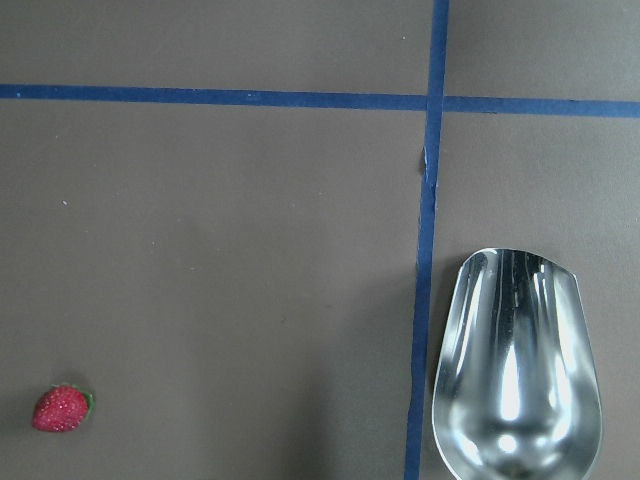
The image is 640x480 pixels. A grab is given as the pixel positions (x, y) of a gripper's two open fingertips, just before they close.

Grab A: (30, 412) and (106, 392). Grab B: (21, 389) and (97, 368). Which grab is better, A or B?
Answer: A

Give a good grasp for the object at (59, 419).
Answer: [[48, 373], [89, 436]]

